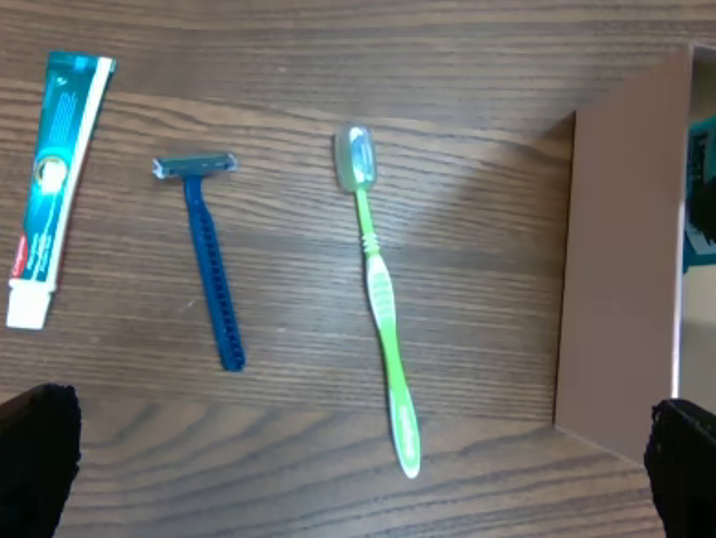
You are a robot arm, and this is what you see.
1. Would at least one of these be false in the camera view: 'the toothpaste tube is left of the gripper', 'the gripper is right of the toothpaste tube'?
No
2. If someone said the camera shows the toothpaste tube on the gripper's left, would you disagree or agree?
Agree
